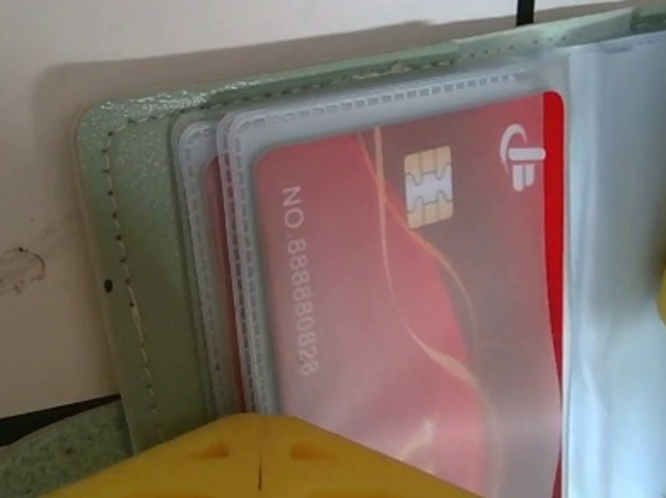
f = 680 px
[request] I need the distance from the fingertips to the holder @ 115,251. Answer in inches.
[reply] My estimate: 1.4 inches.
